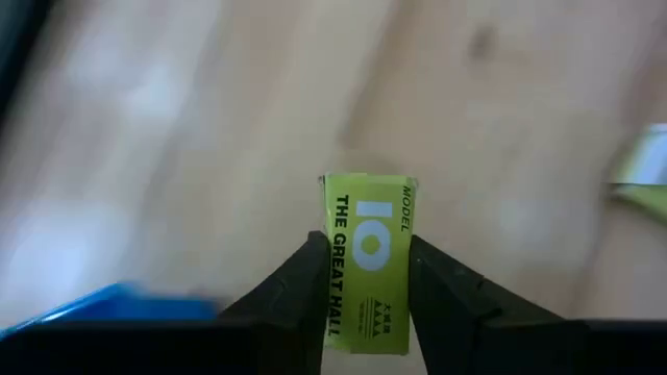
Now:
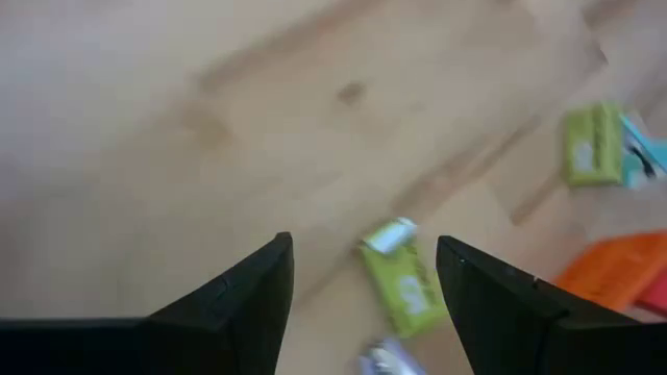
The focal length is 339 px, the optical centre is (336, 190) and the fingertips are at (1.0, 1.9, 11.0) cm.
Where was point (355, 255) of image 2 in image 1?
[616, 201]
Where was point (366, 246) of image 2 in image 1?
[626, 186]
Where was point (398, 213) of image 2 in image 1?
[641, 123]
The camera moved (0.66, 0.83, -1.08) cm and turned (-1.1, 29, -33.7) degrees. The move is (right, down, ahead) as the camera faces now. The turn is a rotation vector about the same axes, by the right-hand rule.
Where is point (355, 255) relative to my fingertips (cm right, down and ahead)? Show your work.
Same point in image 1: (616, 201)
Lens distortion: small, but the point shifts too little to triangulate reliably
Estimated depth ≈ 18.1 cm
Right of the camera = (x − centre x) × depth / focal length = (355 − 336) × 18.1 / 339 = 1.0 cm
Down from the camera = (y − centre y) × depth / focal length = (255 − 190) × 18.1 / 339 = 3.5 cm
From the fingertips = (right, down, depth) − fingertips = (1.0, 3.5, 18.1) − (1.0, 1.9, 11.0) = (0.0, 1.6, 7.1) cm
Is that point where the fingertips would close? no
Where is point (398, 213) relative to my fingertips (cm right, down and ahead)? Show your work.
Same point in image 1: (641, 123)
Lens distortion: small, but the point shifts too little to triangulate reliably
Estimated depth ≈ 19.3 cm
Right of the camera = (x − centre x) × depth / focal length = (398 − 336) × 19.3 / 339 = 3.5 cm
Down from the camera = (y − centre y) × depth / focal length = (213 − 190) × 19.3 / 339 = 1.3 cm
From the fingertips = (right, down, depth) − fingertips = (3.5, 1.3, 19.3) − (1.0, 1.9, 11.0) = (2.5, -0.6, 8.3) cm
Is that point where the fingertips would close? no
